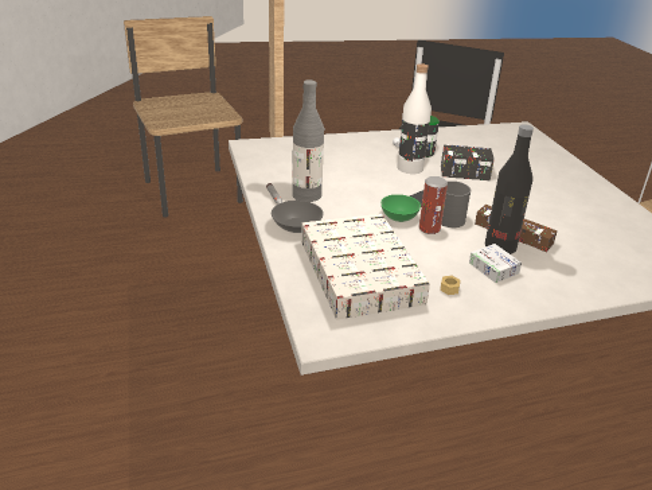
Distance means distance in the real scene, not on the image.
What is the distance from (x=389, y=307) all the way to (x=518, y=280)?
0.314 m

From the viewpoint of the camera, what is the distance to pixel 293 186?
5.182ft

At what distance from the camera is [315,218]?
1487mm

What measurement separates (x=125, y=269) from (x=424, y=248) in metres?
1.711

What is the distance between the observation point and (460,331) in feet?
3.894

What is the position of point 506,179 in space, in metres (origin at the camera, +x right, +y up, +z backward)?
(0.391, 0.141, -1.321)

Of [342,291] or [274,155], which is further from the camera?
[274,155]

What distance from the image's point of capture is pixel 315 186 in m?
1.563

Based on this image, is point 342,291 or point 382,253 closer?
point 342,291

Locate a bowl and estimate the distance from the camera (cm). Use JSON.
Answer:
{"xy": [401, 206], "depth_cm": 155.8}

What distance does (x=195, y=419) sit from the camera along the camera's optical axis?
2086mm

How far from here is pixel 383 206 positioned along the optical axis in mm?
1534

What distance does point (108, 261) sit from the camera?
2793 millimetres

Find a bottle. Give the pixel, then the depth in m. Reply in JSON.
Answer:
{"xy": [308, 148], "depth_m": 1.499}

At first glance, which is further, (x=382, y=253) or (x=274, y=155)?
(x=274, y=155)

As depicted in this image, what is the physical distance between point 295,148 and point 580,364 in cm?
149.8

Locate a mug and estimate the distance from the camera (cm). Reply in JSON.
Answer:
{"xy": [456, 205], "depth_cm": 146.8}

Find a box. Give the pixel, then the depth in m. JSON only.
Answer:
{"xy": [363, 265], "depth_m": 1.267}

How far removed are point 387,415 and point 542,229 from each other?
3.140 feet

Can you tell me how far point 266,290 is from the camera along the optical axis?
266.1 cm

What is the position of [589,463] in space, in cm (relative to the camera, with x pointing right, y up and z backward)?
(84.1, -69.8, -196.4)
